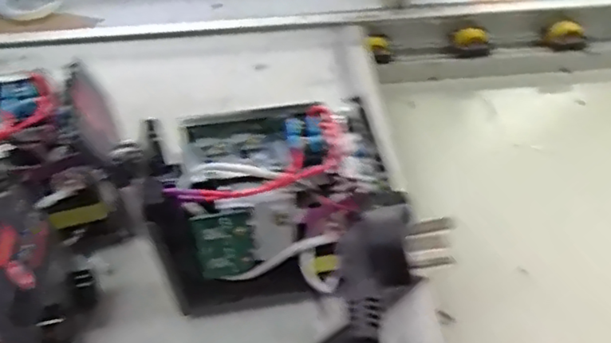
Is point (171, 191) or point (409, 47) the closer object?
point (171, 191)

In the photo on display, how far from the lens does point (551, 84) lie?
911 millimetres

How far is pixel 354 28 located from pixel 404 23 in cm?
7.9

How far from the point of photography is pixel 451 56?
904 mm

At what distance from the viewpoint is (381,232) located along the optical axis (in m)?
0.254

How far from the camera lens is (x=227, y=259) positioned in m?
0.539

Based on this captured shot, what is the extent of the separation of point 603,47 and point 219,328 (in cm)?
70.7

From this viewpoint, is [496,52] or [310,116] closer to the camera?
[310,116]

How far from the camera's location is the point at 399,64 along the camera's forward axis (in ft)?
2.929

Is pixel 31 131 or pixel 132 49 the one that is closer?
pixel 31 131

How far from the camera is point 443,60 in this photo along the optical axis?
902mm

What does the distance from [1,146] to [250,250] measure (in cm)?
24.5

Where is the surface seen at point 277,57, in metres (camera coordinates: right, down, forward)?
(-0.040, -0.168, 0.874)

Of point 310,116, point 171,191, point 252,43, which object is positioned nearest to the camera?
point 171,191

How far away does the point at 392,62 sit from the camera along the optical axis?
2.921ft

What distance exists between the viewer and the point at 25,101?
0.564m

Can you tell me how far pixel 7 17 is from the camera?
0.916 m

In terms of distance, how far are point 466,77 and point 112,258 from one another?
58.0cm

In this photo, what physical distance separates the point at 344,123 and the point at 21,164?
1.002 ft

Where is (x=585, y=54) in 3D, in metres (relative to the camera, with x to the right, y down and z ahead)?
(0.425, -0.177, 0.904)

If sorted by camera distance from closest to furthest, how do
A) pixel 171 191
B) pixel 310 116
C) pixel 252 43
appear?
1. pixel 171 191
2. pixel 310 116
3. pixel 252 43

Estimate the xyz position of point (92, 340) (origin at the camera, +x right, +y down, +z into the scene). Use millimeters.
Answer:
(-203, 161, 569)

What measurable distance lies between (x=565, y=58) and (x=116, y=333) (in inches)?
29.23
